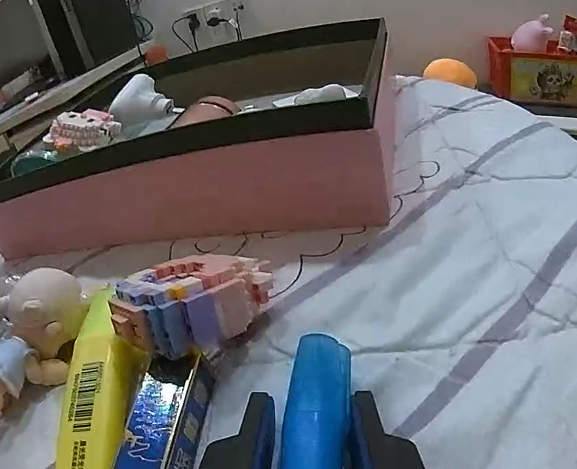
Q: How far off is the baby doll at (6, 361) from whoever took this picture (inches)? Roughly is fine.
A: The camera is 5 inches from the baby doll at (6, 361).
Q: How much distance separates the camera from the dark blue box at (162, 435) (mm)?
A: About 109 millimeters.
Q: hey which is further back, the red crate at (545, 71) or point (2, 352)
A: It's the red crate at (545, 71).
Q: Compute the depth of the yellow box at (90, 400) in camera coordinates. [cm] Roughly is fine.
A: Roughly 13 centimeters.
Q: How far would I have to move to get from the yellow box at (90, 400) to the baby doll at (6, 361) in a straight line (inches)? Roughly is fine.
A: It's about 2 inches.
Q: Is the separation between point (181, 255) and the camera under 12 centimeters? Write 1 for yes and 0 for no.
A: 0
